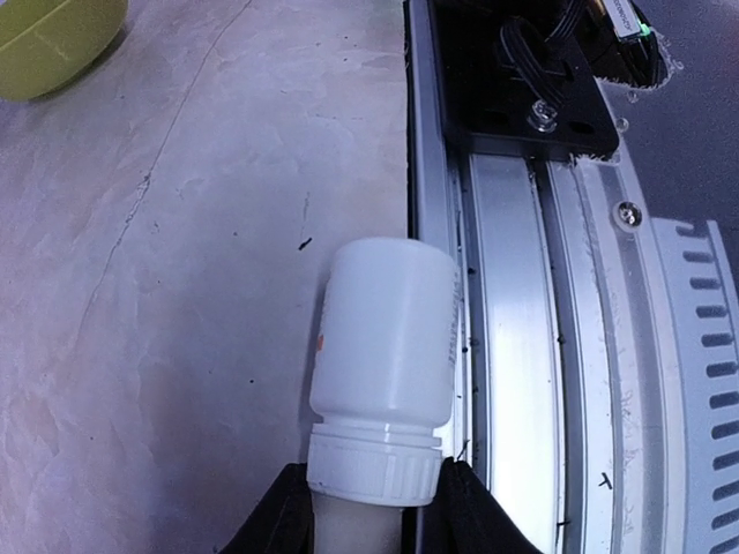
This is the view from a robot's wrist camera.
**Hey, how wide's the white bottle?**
Something like 1.2in.

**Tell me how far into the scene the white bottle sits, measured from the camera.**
Maybe 3.3in.

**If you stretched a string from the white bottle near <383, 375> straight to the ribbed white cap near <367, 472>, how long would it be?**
~0.8in

